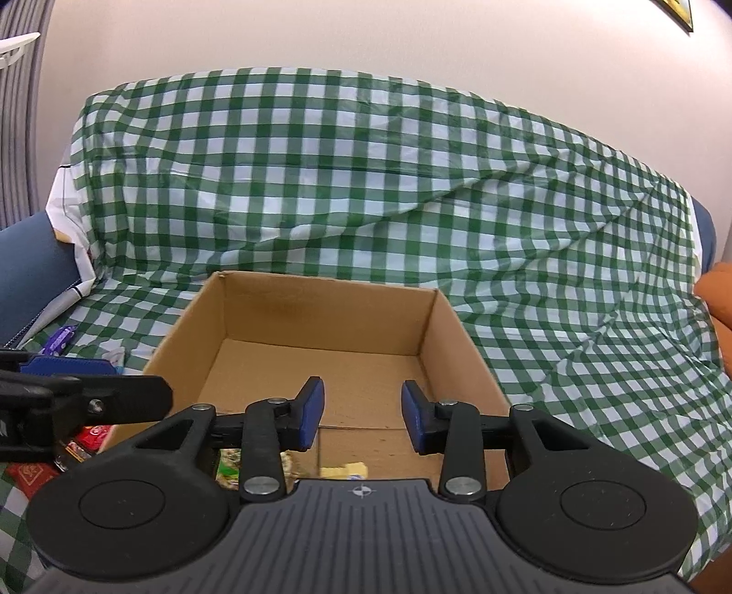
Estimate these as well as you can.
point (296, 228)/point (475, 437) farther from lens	point (296, 228)
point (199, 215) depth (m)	0.557
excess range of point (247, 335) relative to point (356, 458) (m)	0.130
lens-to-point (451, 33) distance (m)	0.614
